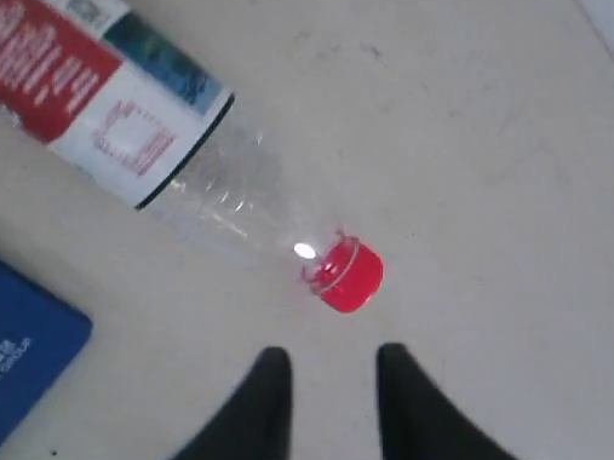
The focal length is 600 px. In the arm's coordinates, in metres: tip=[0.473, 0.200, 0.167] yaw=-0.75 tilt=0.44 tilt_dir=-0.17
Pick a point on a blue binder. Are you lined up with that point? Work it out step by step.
Blue binder: at (18, 337)
Where the gripper would land: (198, 254)
Offset right in the picture ~ -0.074 m
Offset up in the picture ~ -0.031 m
Picture right, in the arm's axes = (cos(yaw), sin(yaw)) = (cos(-0.75), sin(-0.75)) = (0.732, -0.682)
Picture up, in the arm's axes = (-sin(yaw), cos(yaw)) = (0.682, 0.732)
Move = offset right * picture right + offset up * picture up = -0.074 * (0.732, -0.682) + (-0.031) * (0.682, 0.732) = (-0.075, 0.028) m
Target = tip + move = (0.473, 0.200) + (-0.075, 0.028) = (0.398, 0.228) m
Length of the move = sqrt((-0.075)**2 + 0.028**2) = 0.080 m
Lined up (within 0.02 m)? 0.080 >= 0.02, so no
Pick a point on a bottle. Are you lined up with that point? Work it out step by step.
Bottle: at (217, 177)
Where the gripper would land: (198, 254)
Offset right in the picture ~ 0.009 m
Offset up in the picture ~ 0.036 m
Picture right, in the arm's axes = (cos(yaw), sin(yaw)) = (cos(-0.75), sin(-0.75)) = (0.732, -0.682)
Picture up, in the arm's axes = (-sin(yaw), cos(yaw)) = (0.682, 0.732)
Move = offset right * picture right + offset up * picture up = 0.009 * (0.732, -0.682) + 0.036 * (0.682, 0.732) = (0.031, 0.020) m
Target = tip + move = (0.473, 0.200) + (0.031, 0.020) = (0.504, 0.220) m
Length of the move = sqrt(0.031**2 + 0.020**2) = 0.037 m
Lined up (within 0.02 m)? 0.037 >= 0.02, so no
